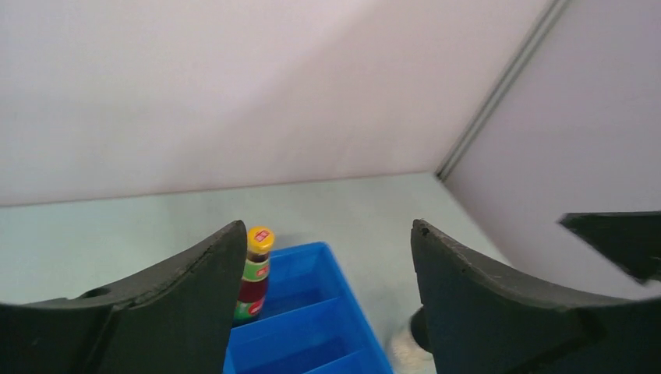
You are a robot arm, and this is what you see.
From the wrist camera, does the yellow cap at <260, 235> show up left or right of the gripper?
left
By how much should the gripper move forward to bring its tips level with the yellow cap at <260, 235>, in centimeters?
12.2
